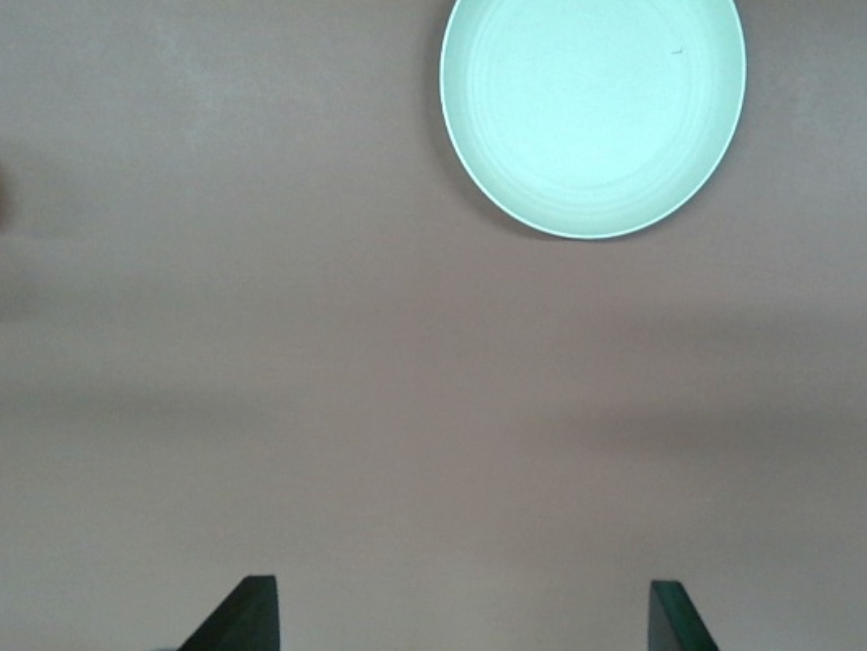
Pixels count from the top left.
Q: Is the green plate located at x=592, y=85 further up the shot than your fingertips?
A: yes
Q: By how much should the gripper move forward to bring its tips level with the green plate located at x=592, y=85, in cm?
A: 34.7
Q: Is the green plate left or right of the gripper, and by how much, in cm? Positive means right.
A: 7.7
